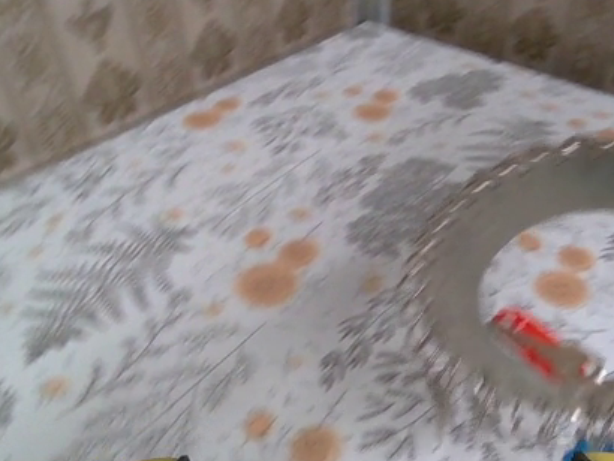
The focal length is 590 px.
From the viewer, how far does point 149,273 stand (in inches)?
17.90

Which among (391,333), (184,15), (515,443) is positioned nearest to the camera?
(515,443)

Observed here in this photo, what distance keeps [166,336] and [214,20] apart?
1.447 ft

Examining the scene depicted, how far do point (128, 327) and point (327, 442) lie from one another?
0.544ft

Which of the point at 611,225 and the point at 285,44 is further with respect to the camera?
the point at 285,44

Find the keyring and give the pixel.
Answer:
[604,180]

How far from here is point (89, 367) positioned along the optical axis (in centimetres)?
38.7

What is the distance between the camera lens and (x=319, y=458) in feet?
1.063

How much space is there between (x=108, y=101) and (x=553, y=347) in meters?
0.547

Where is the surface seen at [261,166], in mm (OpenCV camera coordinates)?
(-42, -59, 565)

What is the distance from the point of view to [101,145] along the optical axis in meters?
0.605

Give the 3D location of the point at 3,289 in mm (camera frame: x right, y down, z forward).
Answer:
(-221, 44, 449)

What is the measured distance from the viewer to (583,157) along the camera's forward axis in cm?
18.4

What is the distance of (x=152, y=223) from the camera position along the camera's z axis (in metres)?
0.502

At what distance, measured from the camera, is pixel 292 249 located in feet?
1.538

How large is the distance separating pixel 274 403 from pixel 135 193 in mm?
265

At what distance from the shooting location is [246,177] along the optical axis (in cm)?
55.2

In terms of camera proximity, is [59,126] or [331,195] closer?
[331,195]
